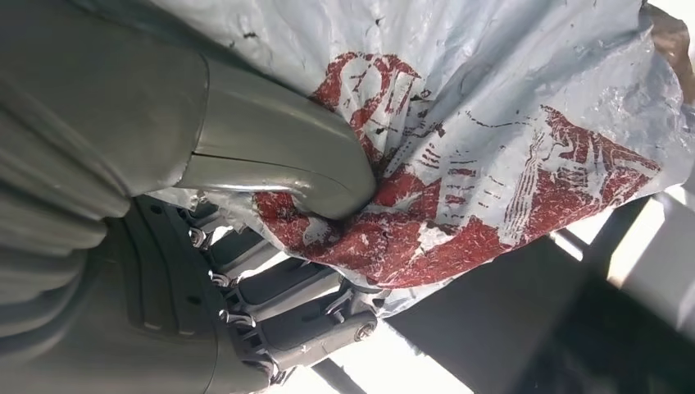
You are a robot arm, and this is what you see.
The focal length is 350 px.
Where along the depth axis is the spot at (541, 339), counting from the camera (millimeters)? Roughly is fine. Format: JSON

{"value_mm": 270}

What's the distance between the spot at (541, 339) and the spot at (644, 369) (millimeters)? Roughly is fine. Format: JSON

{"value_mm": 81}

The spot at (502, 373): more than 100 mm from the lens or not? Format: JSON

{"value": true}

